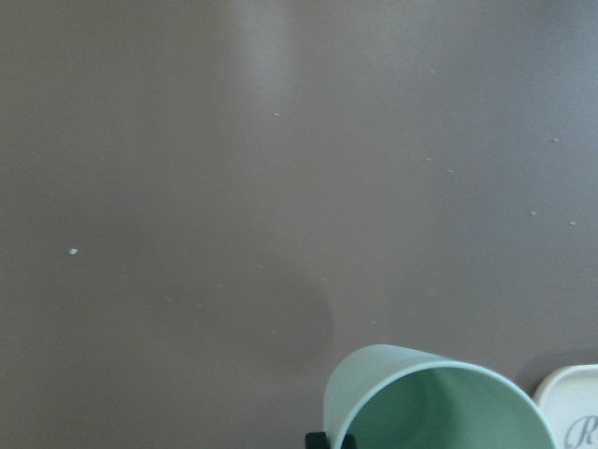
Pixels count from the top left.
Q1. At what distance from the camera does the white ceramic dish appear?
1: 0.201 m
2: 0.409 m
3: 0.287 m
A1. 3

